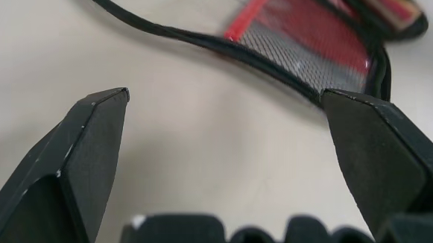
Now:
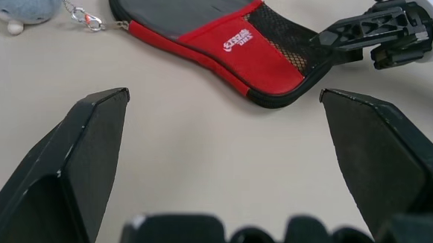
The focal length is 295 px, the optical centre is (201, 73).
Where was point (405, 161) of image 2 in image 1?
on the gripper
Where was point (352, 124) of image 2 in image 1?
on the gripper
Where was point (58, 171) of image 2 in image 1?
on the gripper
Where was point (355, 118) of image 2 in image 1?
on the gripper
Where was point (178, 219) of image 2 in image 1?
on the gripper
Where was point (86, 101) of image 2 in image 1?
on the gripper
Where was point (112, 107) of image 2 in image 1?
on the gripper
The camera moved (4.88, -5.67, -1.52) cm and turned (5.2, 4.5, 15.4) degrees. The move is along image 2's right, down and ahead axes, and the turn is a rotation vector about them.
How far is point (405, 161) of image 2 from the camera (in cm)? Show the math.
Match in image 1: it moves with the camera, so can't triangulate
Depth by eye ≈ 6.3 cm
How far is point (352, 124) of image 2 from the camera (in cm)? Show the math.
Match in image 1: it moves with the camera, so can't triangulate
Depth by eye ≈ 8.3 cm
